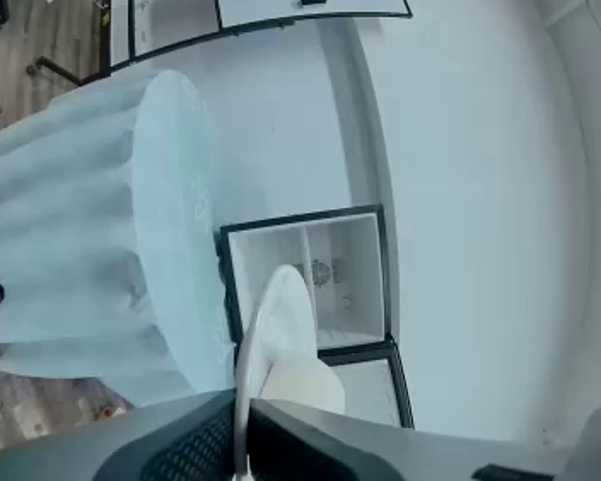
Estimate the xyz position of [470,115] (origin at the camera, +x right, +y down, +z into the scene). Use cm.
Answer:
(88.1, -64.2, 119.5)

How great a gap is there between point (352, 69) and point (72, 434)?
1.56 m

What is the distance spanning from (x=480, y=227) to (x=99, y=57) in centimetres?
231.9

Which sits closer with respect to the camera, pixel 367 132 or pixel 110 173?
pixel 110 173

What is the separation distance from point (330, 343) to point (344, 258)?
0.31 metres

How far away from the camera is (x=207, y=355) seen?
0.48 metres

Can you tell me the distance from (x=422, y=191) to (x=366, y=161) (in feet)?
0.99

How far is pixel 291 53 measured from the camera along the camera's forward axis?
1.21 metres

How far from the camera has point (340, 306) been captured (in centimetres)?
91.3

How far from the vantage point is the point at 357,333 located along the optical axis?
2.505 ft

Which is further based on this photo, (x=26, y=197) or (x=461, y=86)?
(x=461, y=86)

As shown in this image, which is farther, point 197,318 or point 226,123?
point 226,123

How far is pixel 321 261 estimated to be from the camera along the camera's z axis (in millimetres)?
903

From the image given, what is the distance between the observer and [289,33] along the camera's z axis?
119.8cm

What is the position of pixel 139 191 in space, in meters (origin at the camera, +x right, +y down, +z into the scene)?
(-0.221, -0.073, 0.313)

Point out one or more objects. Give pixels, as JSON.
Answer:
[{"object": "plate", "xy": [267, 341]}]

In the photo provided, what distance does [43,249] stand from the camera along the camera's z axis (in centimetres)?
27.0

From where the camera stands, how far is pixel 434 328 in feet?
4.13
